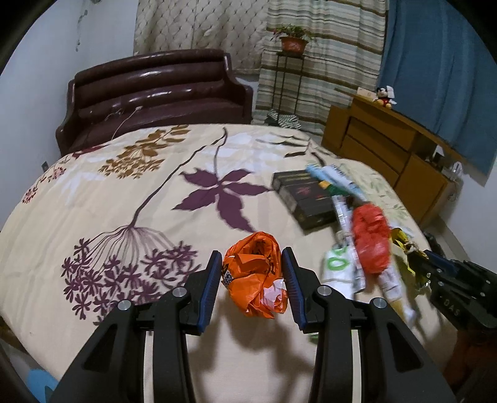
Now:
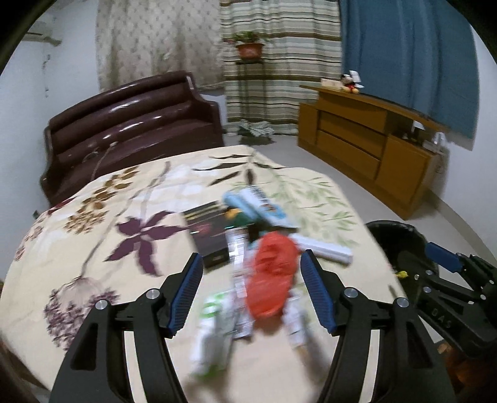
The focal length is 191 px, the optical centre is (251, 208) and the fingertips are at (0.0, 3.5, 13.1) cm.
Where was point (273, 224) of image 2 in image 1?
[363, 199]
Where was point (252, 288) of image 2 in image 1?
[365, 246]
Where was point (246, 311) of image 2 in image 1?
[360, 267]
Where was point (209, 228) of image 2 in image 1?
[309, 191]
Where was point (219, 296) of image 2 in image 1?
[337, 252]
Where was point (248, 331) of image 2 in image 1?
[363, 286]
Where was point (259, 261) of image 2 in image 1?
[367, 225]
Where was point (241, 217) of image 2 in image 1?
[334, 188]
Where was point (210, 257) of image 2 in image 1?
[315, 218]
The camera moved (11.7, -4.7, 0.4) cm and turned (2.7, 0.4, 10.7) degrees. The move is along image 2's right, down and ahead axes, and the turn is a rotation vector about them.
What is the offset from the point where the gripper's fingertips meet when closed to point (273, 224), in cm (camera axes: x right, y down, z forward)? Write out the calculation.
Match in image 1: (363, 199)
Lens distortion: too large to triangulate
Estimated depth: about 22.3 cm
Right of the camera = (x - centre x) * depth / focal length = (273 - 251) * 22.3 / 191 = 2.6 cm
Down from the camera = (y - centre y) * depth / focal length = (224 - 208) * 22.3 / 191 = 1.9 cm
From the fingertips = (right, down, depth) - fingertips = (2.6, 1.9, 22.3) - (0.0, 3.5, 13.1) = (2.6, -1.6, 9.2) cm
Is that point where the fingertips would close? no
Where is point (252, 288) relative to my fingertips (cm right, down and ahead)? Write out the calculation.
Match in image 1: (365, 246)
Lens distortion: too large to triangulate
Estimated depth: about 15.3 cm
Right of the camera: about 0.1 cm
Down from the camera: about 6.8 cm
From the fingertips = (right, down, depth) - fingertips = (0.1, 6.8, 15.3) - (0.0, 3.5, 13.1) = (0.1, 3.3, 2.2) cm
Is that point where the fingertips would close? no
